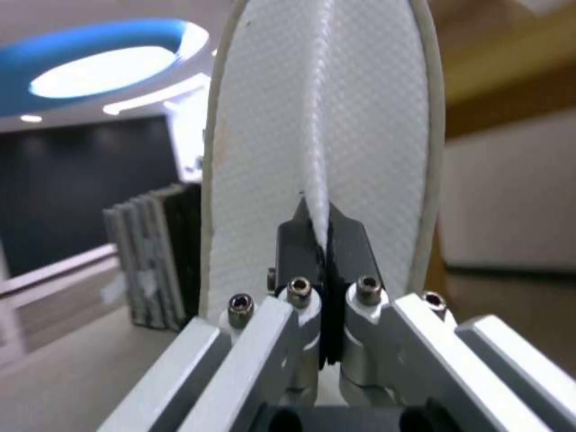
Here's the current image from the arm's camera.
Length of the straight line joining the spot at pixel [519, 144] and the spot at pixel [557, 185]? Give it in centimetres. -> 18.5 cm.
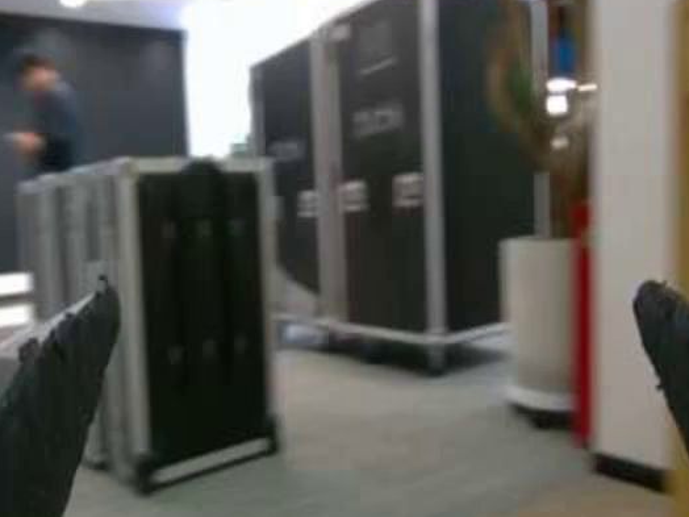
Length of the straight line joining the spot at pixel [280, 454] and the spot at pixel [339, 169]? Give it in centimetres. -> 167.6 cm.
